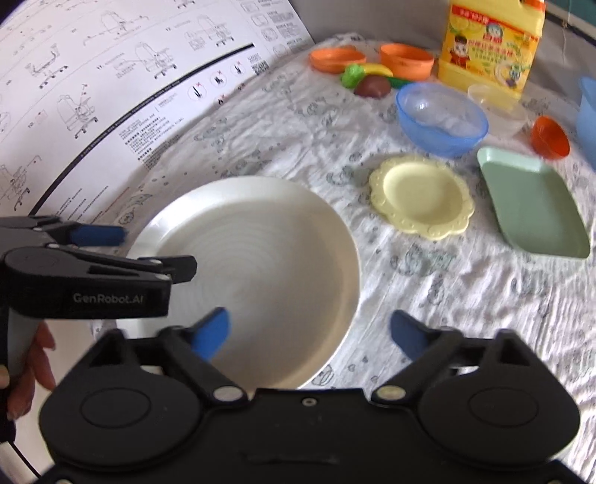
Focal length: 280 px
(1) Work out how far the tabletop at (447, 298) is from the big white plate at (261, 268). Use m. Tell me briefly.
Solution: Approximately 0.139 meters.
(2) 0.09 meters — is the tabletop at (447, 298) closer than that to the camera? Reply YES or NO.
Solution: NO.
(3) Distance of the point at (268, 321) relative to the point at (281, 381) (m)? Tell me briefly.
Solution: ~0.045 meters
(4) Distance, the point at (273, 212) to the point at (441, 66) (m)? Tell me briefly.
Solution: It's about 0.374 meters.
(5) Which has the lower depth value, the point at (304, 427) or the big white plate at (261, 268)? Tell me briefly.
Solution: The point at (304, 427), I think.
